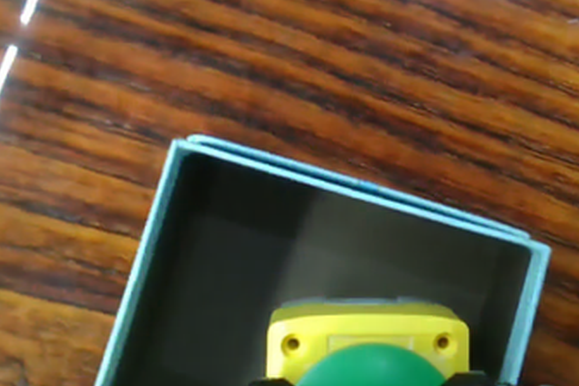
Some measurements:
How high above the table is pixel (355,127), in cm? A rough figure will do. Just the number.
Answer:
0
